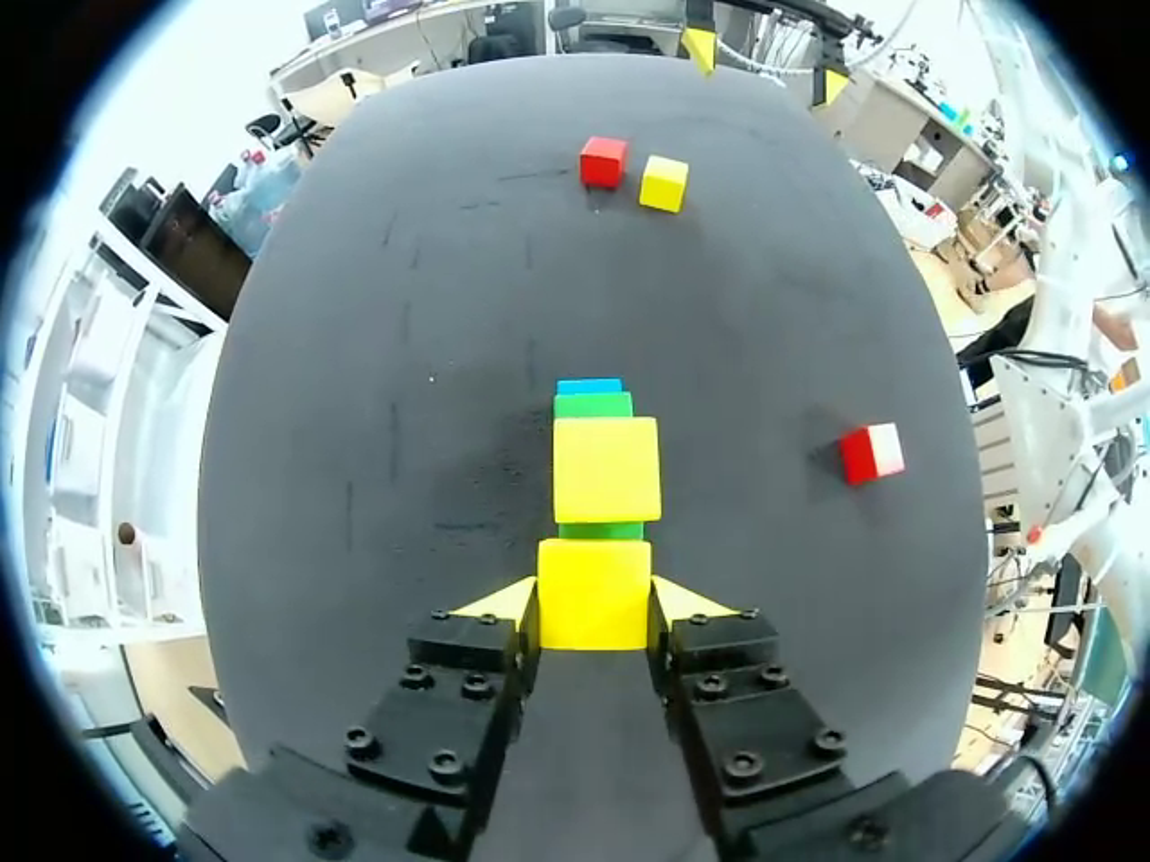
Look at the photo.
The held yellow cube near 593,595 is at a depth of 10.2 centimetres.
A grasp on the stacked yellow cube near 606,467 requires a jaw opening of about 3.0 centimetres.
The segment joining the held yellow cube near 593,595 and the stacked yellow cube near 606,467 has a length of 3.7 centimetres.
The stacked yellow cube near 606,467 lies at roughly 10.8 centimetres from the camera.
